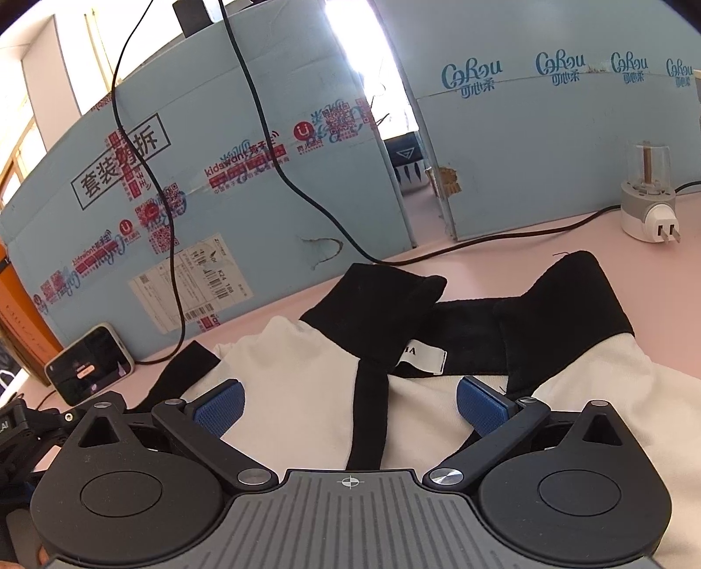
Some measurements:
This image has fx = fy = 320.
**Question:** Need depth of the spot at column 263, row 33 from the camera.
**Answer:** The distance from the camera to the spot at column 263, row 33 is 198 millimetres.

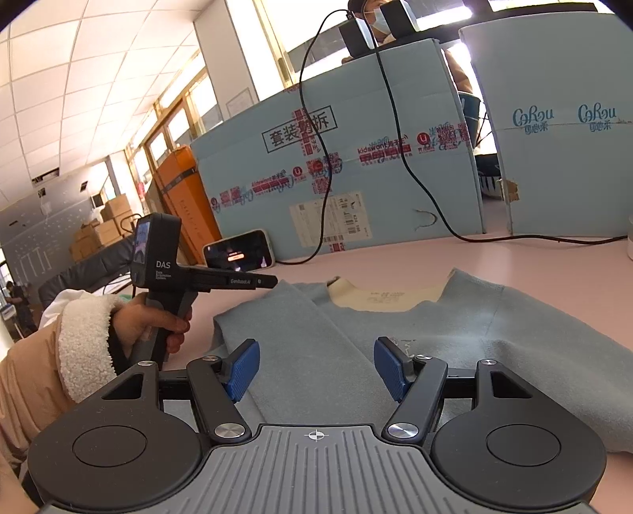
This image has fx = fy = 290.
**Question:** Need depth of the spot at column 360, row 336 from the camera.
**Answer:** The distance from the camera to the spot at column 360, row 336 is 242 millimetres.

